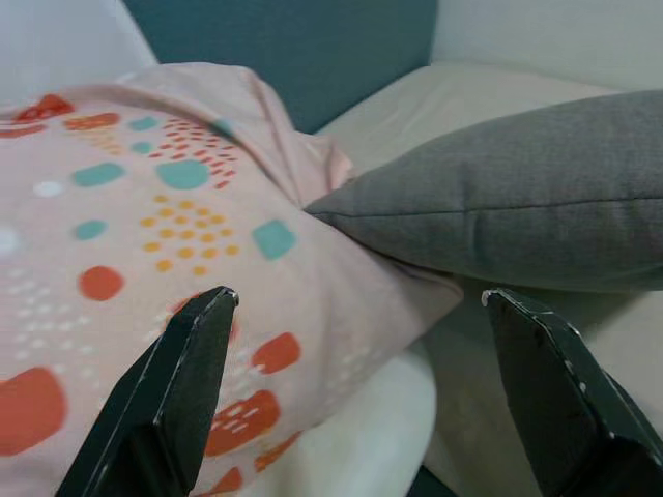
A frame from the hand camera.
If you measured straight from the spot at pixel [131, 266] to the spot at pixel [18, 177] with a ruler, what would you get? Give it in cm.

~9.3 centimetres

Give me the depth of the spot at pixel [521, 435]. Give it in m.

Estimated at 0.088 metres.

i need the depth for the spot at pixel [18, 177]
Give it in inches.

Maybe 9.4 inches.

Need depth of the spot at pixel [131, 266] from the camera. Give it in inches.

8.6 inches, roughly.

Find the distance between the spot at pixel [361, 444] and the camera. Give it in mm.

Its depth is about 298 millimetres.

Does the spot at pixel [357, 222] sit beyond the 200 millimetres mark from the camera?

Yep

